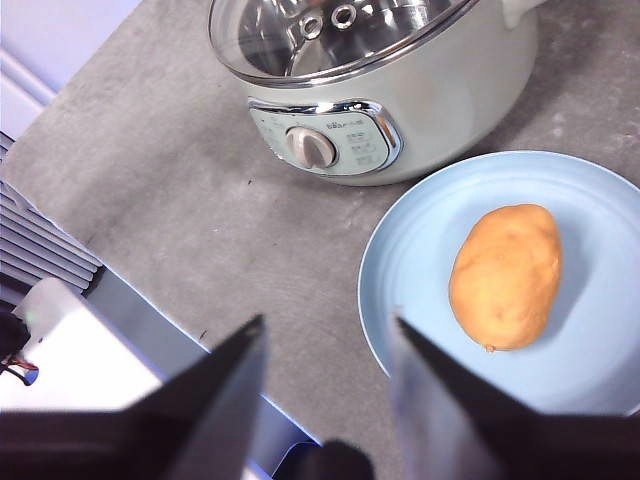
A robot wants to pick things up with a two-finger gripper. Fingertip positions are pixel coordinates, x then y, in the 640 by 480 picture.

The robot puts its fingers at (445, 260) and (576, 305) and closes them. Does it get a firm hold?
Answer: Yes

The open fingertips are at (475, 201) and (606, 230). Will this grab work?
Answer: No

